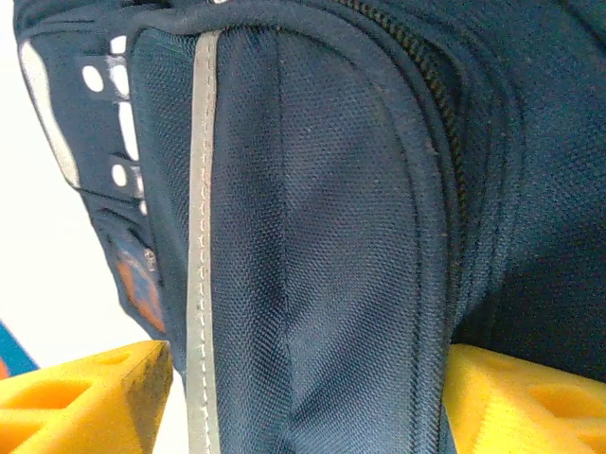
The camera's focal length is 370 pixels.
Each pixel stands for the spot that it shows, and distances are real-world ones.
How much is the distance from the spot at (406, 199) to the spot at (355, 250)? 0.016 meters
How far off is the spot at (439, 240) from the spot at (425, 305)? 0.014 meters
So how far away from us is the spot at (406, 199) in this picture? 0.074 meters
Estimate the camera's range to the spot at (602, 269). 0.079 meters
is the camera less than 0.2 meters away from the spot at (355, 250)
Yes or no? yes
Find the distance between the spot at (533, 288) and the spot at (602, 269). 0.014 meters
